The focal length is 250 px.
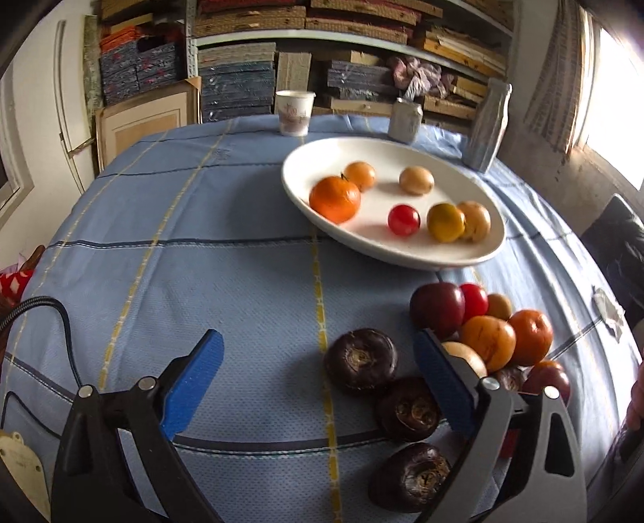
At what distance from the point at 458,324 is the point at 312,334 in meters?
0.099

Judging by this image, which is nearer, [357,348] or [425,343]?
[425,343]

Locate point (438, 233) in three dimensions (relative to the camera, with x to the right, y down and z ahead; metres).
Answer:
(0.111, -0.030, 0.209)

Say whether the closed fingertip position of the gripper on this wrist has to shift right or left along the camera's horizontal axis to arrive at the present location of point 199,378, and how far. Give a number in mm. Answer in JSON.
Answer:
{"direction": "left", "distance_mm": 47}

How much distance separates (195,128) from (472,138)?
1.979 feet

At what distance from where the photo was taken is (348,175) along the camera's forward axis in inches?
10.23

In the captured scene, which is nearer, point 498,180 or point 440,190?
point 440,190

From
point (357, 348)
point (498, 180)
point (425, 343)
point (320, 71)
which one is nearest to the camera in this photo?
point (425, 343)

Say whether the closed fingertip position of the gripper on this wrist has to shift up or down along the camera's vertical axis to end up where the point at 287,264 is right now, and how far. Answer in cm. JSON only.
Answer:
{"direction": "up", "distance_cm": 3.6}

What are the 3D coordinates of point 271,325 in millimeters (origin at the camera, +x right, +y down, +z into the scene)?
(-32, 41, 162)

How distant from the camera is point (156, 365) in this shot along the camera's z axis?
0.427 ft

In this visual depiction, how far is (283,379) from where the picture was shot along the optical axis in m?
0.138

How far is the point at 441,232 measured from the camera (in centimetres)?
20.7

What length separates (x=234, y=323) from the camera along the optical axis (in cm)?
16.0

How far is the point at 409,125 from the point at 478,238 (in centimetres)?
32.9

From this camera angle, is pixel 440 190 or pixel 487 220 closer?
pixel 487 220

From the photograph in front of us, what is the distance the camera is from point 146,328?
0.147 meters

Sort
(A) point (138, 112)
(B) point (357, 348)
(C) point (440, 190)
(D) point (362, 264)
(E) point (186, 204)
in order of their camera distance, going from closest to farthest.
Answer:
(B) point (357, 348) → (D) point (362, 264) → (E) point (186, 204) → (C) point (440, 190) → (A) point (138, 112)

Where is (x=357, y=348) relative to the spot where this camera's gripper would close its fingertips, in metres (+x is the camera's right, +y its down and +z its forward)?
(0.022, 0.013, 0.004)

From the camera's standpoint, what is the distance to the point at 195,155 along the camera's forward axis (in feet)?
1.145

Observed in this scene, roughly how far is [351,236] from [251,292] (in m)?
0.084

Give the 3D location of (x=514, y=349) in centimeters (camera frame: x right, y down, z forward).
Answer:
(13.0, 5.6, 11.9)

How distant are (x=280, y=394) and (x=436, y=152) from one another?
1.742ft

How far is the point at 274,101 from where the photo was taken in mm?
1087

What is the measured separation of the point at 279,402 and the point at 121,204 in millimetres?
309

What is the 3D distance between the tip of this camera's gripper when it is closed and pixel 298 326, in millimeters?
36

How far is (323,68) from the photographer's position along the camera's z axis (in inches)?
40.76
